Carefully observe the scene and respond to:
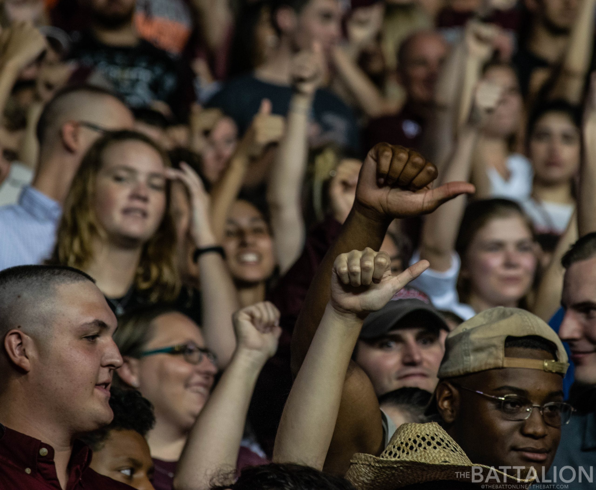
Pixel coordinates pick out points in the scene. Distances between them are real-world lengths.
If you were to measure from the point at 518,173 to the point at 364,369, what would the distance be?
552 cm

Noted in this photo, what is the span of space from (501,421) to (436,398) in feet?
1.36

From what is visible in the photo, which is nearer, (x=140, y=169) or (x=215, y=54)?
(x=140, y=169)

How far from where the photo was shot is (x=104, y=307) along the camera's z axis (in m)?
5.31

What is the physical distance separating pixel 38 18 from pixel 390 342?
582 cm

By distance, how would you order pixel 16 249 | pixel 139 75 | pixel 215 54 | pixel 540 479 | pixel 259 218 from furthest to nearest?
1. pixel 215 54
2. pixel 139 75
3. pixel 259 218
4. pixel 16 249
5. pixel 540 479

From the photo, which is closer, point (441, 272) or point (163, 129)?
point (441, 272)

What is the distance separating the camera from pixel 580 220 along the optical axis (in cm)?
753

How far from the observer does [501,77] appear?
12320 mm

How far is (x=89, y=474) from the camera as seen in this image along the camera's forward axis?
17.2 ft

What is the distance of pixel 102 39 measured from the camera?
1167cm

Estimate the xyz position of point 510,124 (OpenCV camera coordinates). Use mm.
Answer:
(1428, -811, 12297)

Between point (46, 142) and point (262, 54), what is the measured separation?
4095 millimetres

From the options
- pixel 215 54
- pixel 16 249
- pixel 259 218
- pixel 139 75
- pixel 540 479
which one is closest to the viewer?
pixel 540 479

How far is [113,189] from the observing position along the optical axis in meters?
8.34

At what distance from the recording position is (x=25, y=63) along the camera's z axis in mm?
8820

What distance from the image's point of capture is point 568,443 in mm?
5965

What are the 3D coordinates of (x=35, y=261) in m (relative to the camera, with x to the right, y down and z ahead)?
(-1.18, 0.07, 8.22)

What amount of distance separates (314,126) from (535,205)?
60.9 inches

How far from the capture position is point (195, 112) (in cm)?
1156

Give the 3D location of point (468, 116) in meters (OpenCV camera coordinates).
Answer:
(0.89, -0.67, 9.48)

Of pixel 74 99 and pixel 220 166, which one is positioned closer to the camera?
pixel 74 99

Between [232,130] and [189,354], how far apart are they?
426 cm
